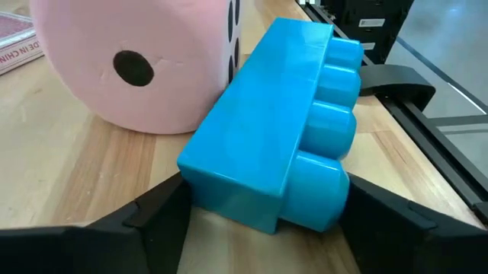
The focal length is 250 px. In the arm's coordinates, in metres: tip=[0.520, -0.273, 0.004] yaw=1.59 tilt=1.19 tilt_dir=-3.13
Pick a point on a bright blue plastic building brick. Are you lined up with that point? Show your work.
Bright blue plastic building brick: pixel (271, 132)
Going straight down, the gripper lands at: (268, 182)
Offset right in the image ≈ -0.001 m
Offset up in the image ≈ 0.002 m
Image right, in the arm's axes = (cos(yaw), sin(yaw)) = (cos(1.59), sin(1.59)) = (-0.019, 1.000)
Image up, in the arm's axes = (-sin(yaw), cos(yaw)) = (-1.000, -0.019)
Move = offset right × image right + offset up × image up = -0.001 × (-0.019, 1.000) + 0.002 × (-1.000, -0.019) = (-0.002, -0.001) m
Target = tip + move = (0.520, -0.273) + (-0.002, -0.001) = (0.518, -0.274) m
Distance to move = √((-0.002)² + (-0.001)²) = 0.002 m
Lined up (within 0.02 m)? 0.002 < 0.02, so yes
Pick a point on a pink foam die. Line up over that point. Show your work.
Pink foam die: pixel (141, 64)
Going straight down, the gripper lands at: (268, 182)
Offset right in the image ≈ -0.053 m
Offset up in the image ≈ 0.025 m
Image right, in the arm's axes = (cos(yaw), sin(yaw)) = (cos(1.59), sin(1.59)) = (-0.019, 1.000)
Image up, in the arm's axes = (-sin(yaw), cos(yaw)) = (-1.000, -0.019)
Move = offset right × image right + offset up × image up = -0.053 × (-0.019, 1.000) + 0.025 × (-1.000, -0.019) = (-0.024, -0.053) m
Target = tip + move = (0.520, -0.273) + (-0.024, -0.053) = (0.496, -0.326) m
Distance to move = √((-0.024)² + (-0.053)²) = 0.058 m
Lined up already (within 0.02 m)? 0.058 ≥ 0.02, so no
